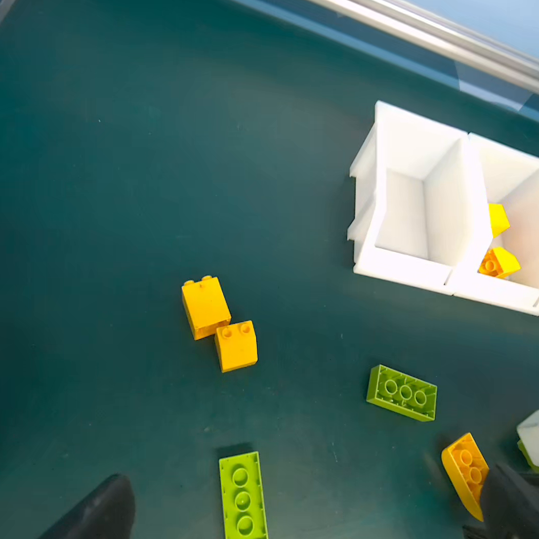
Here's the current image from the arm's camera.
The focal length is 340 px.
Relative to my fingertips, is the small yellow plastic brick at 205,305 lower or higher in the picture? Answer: higher
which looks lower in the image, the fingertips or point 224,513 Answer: point 224,513
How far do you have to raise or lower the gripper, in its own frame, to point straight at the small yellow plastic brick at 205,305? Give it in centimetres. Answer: down 5.7 cm
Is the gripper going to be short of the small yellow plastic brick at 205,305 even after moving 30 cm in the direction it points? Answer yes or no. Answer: no
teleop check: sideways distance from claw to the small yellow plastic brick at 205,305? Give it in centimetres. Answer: left 8.0 cm
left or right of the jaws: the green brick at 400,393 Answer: right
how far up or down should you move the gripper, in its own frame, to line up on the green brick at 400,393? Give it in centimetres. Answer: down 14.2 cm
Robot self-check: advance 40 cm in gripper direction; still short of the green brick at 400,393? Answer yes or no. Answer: no
